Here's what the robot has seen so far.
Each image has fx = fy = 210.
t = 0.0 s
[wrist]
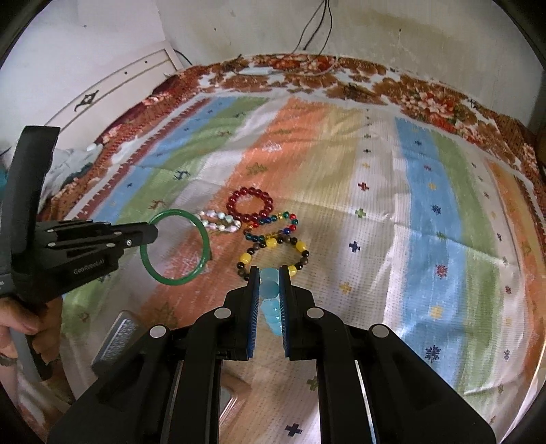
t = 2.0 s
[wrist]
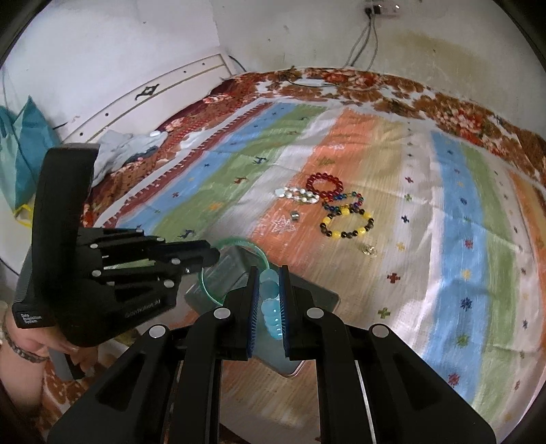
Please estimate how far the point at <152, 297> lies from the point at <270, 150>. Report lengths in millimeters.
463 millimeters
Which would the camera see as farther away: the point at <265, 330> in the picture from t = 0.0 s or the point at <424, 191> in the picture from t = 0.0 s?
the point at <424, 191> in the picture from t = 0.0 s
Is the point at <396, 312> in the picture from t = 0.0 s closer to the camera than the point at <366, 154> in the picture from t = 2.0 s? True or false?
true
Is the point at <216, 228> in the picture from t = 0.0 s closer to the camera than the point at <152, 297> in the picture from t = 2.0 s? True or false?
false
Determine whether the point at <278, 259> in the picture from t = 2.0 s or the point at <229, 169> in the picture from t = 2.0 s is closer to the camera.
the point at <278, 259> in the picture from t = 2.0 s
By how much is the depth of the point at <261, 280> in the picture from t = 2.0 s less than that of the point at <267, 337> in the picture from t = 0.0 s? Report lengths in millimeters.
89 millimeters
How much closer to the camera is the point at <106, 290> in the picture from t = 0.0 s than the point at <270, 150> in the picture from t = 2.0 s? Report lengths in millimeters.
266 millimeters
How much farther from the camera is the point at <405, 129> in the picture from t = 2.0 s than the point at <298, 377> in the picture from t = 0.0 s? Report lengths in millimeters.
332 millimeters
